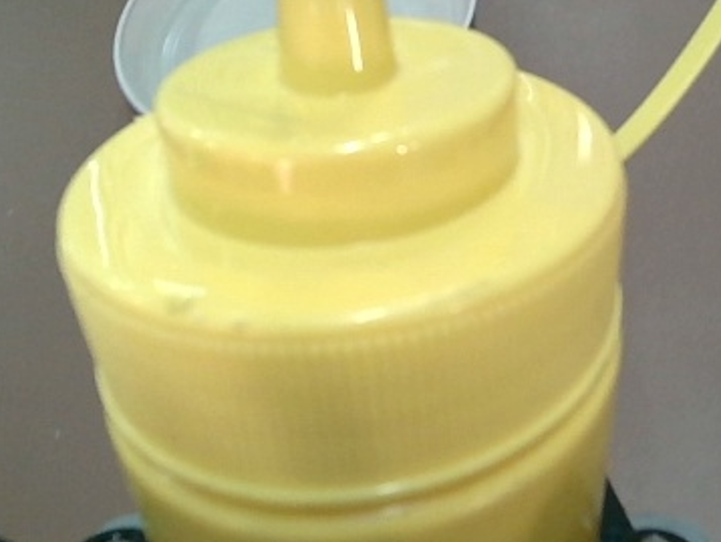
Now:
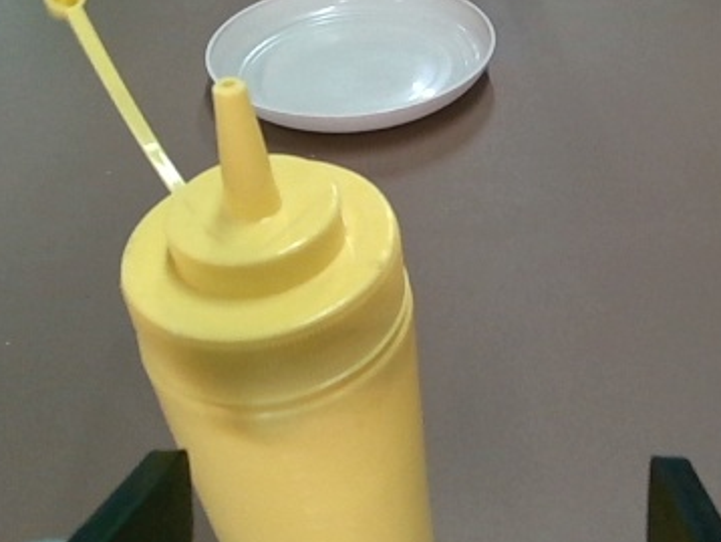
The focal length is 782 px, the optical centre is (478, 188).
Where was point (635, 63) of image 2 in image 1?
[671, 9]
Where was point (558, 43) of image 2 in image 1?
out of view
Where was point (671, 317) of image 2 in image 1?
[662, 470]
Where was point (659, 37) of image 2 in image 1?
out of view
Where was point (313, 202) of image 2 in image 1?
moved
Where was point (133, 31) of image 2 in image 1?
out of view
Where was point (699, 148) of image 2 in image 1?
out of view
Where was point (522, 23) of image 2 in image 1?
out of view
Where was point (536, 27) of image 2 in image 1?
out of view
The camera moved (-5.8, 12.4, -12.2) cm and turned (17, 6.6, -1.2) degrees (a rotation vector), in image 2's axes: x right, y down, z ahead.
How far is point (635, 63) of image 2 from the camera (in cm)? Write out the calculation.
Match in image 1: (671, 9)
Lens distortion: small
Corrected for the turn = (671, 9) rotated by (-17, -6.6, 1.2) degrees = (575, 249)
Disparity in y = 249 - 63 = 186 px
Pixels from centre = 249 - 188 = 61 px
Depth = (focal length * move down - pixels from centre * move ahead) / disparity = (782 * 12.4 - 61 * (-12.2)) / 186 = (9696.8 - (-744.2)) / 186 = 10441 / 186 = 56.1 cm
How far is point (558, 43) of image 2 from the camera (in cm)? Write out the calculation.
Match in image 1: out of view, so can't triangulate
Estimated depth: about 59.0 cm
